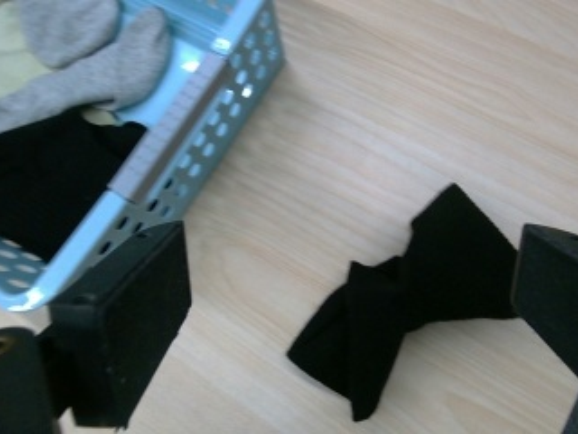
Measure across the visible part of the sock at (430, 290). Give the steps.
True size ≈ 12.0 cm
Edges: (320, 380), (502, 233)
Size in pixels = √((502 − 320)² + (380 − 233)²) = 234 px
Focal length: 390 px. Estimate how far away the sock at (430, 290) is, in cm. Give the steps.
Depth = focal length × true size ÷ size in pixels = 390 × 12.0 ÷ 234 = 20.0 cm
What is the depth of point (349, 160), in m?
0.252
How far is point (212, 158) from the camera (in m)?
0.247
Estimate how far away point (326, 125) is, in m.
0.259
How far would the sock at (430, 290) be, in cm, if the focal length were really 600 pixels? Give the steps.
Depth = focal length × true size ÷ size in pixels = 600 × 12.0 ÷ 234 = 30.8 cm
